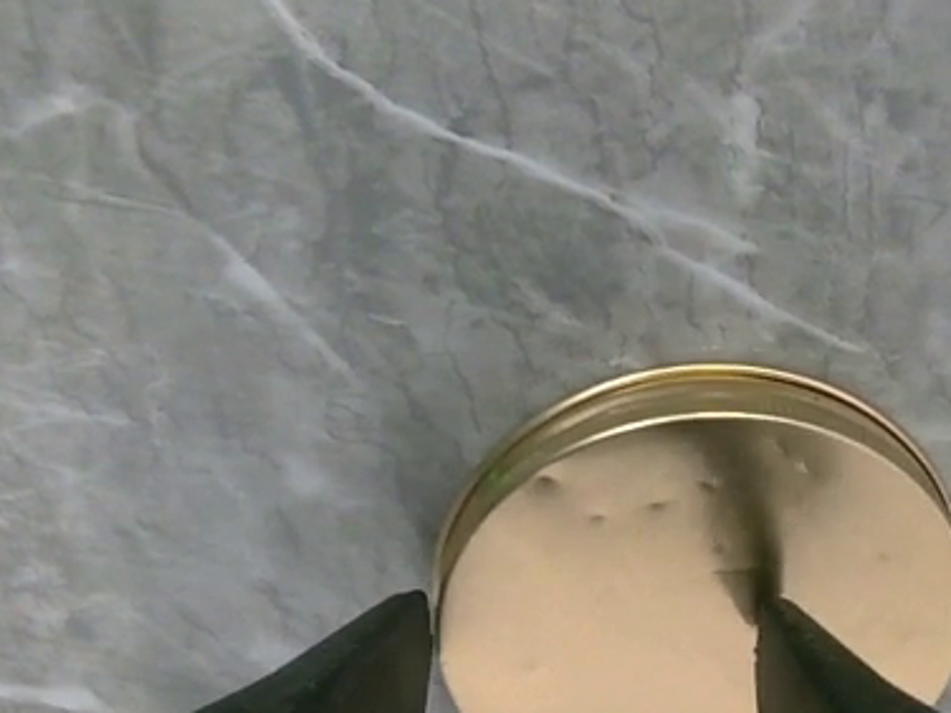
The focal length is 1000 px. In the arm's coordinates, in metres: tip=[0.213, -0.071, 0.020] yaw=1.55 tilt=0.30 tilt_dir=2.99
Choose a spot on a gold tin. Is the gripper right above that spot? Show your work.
Gold tin: pixel (610, 542)
Spot straight below the gripper: (585, 615)
Gap right in the picture ≈ 0.005 m
Gap up in the picture ≈ 0.014 m
Picture right, in the arm's axes = (cos(yaw), sin(yaw)) = (cos(1.55), sin(1.55)) = (0.021, 1.000)
Picture up, in the arm's axes = (-sin(yaw), cos(yaw)) = (-1.000, 0.021)
Move = gap right × picture right + gap up × picture up = 0.005 × (0.021, 1.000) + 0.014 × (-1.000, 0.021) = (-0.014, 0.005) m
New position = tip + move = (0.213, -0.071) + (-0.014, 0.005) = (0.199, -0.066) m
Length of the move = √((-0.014)² + 0.005²) = 0.015 m
Lined up (within 0.02 m)? 0.015 < 0.02, so yes
